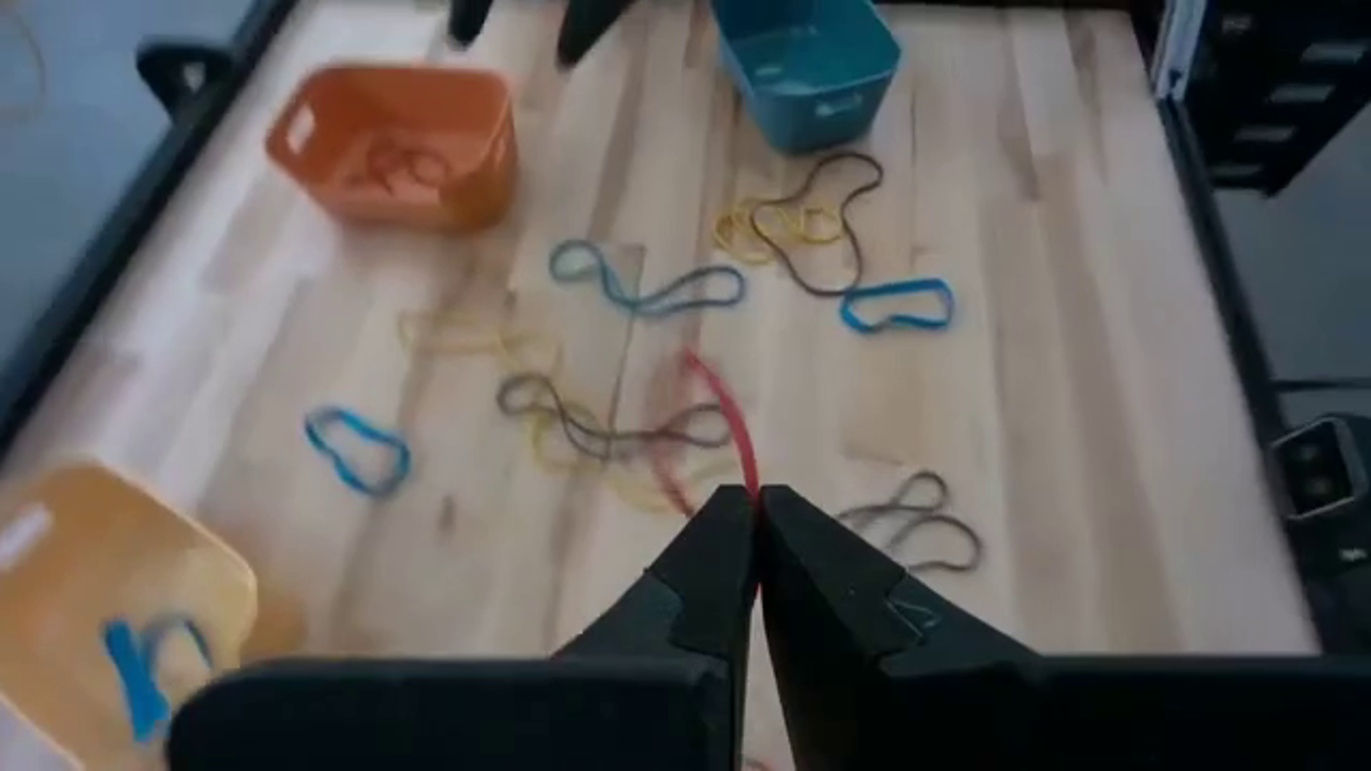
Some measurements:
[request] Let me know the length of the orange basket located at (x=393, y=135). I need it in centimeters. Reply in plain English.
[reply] Approximately 16.3 cm.
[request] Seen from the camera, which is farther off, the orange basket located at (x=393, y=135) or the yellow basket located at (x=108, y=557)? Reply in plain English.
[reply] That would be the orange basket.
